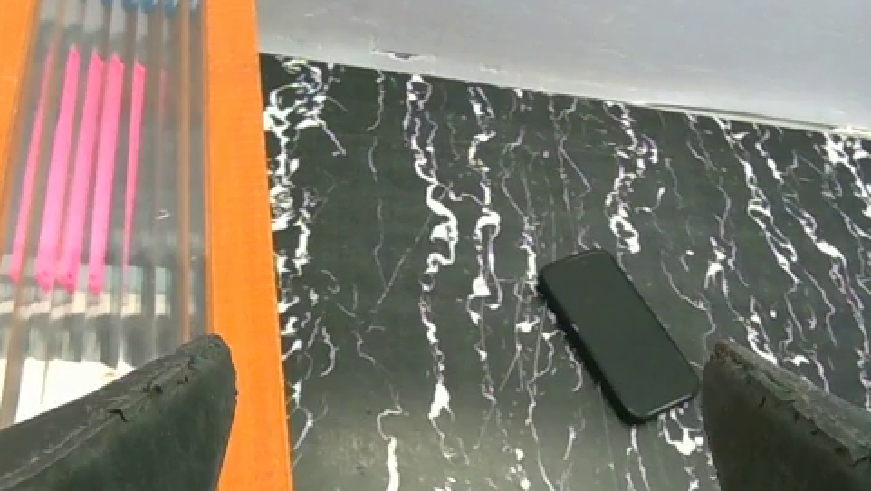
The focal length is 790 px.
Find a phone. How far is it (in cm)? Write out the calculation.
Location: (638, 366)
Edge pixels: (562, 260), (669, 409)
Size in pixels = √((669 − 562)² + (409 − 260)²) = 183 px
True size ≈ 14.9 cm
Distance from the camera = focal length × true size / size in pixels = 790 × 14.9 / 183 = 64.3 cm
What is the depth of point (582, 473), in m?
0.557
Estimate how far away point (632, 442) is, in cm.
58.2
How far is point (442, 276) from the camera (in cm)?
63.3
